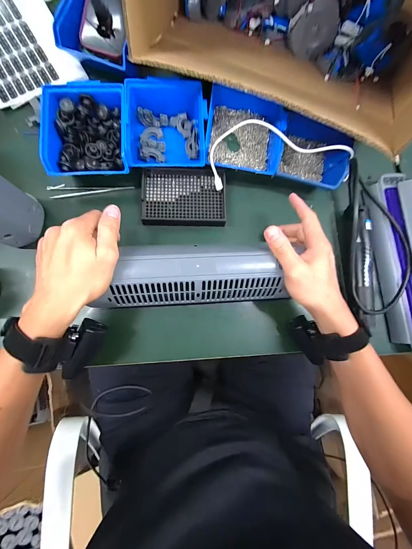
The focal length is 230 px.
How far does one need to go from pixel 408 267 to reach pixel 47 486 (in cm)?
68.1

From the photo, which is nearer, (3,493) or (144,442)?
(144,442)

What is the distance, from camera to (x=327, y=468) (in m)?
0.44

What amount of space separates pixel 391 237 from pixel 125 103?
473mm

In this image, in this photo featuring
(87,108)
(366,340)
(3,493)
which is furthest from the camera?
(3,493)

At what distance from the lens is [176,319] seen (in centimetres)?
37.8

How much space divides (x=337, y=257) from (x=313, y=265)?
0.16 meters

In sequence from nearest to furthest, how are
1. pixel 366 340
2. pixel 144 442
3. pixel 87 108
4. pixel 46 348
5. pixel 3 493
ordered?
pixel 46 348 < pixel 366 340 < pixel 87 108 < pixel 144 442 < pixel 3 493

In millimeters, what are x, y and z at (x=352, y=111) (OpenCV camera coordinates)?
(244, -271, 379)

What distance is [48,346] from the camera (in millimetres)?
233

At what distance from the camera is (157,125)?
15.39 inches

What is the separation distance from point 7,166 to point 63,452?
1.618 ft

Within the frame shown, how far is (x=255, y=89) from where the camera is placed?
30.9 cm

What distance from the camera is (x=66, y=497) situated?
1.211ft

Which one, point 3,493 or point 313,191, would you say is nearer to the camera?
point 313,191

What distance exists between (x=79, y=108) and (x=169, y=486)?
53.3 centimetres

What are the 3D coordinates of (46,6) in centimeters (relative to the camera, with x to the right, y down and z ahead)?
(-28.7, -48.4, 41.0)

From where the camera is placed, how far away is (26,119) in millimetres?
389

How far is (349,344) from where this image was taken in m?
0.29

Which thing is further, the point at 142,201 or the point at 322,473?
the point at 322,473

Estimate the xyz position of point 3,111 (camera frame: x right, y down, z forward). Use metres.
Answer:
(-0.344, -0.277, 0.386)

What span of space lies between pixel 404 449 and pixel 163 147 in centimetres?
52.0

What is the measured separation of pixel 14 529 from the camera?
71.9 centimetres
